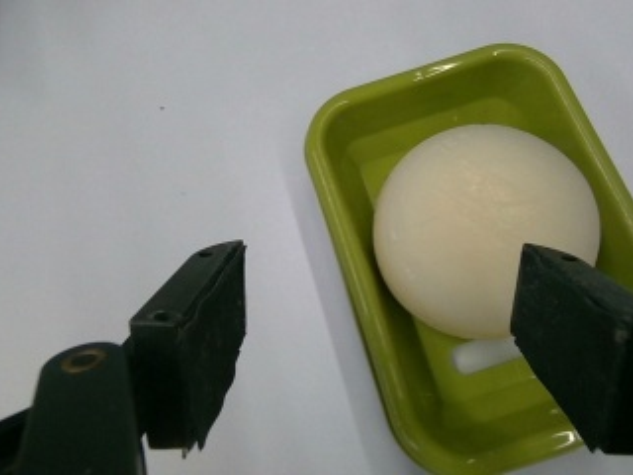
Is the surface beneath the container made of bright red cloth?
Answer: No, the surface is plain and whitish.
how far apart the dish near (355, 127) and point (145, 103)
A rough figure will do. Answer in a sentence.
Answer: Measured in 3D, the distance from the dish near (355, 127) to point (145, 103) is 0.11 m.
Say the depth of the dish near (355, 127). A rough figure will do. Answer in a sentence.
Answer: The depth of the dish near (355, 127) is 0.16 m.
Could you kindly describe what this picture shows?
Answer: The picture shows a glossy green rectangular dish holding a rounded cream-white object on a pale surface, with two dark gripper fingers in the foreground.
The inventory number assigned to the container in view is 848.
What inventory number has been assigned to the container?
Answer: The inventory number is 848.
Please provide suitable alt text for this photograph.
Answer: A smooth, pale, rounded object rests in a green dish between dark gripper fingers.
